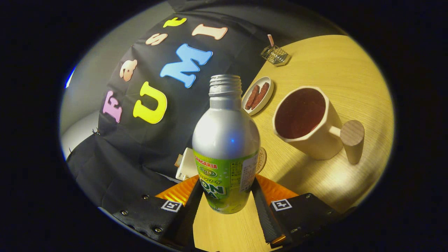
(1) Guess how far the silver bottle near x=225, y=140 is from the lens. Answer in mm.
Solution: About 80mm
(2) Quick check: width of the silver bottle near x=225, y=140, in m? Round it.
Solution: About 0.06m
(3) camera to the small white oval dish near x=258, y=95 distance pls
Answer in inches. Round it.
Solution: About 17in
